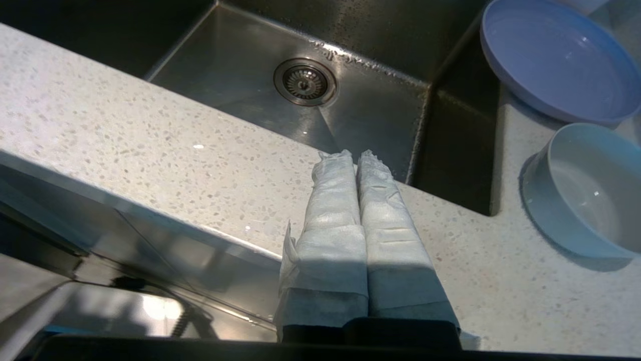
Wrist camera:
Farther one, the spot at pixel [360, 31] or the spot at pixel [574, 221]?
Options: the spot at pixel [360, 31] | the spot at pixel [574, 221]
the spot at pixel [360, 31]
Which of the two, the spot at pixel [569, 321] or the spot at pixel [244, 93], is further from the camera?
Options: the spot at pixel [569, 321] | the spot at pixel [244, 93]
the spot at pixel [244, 93]
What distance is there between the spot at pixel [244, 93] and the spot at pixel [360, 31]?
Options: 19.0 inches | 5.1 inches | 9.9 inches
9.9 inches
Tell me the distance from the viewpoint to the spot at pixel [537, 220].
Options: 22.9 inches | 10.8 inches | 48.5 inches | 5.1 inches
10.8 inches
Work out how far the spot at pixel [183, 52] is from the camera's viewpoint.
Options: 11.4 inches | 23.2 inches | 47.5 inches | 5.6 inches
23.2 inches
